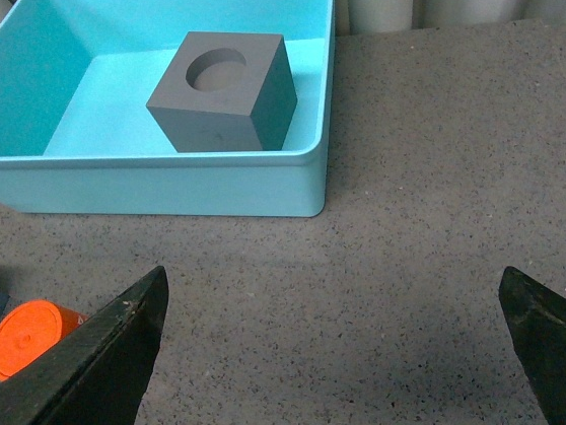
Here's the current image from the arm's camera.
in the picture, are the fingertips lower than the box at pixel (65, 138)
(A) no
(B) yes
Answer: B
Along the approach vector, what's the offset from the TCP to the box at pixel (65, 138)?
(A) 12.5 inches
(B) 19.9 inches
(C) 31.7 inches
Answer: A
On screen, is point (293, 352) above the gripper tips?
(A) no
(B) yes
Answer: A
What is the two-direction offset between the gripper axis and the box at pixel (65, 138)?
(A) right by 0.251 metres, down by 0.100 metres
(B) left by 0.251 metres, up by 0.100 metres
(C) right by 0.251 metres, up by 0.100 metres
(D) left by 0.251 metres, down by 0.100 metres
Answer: D
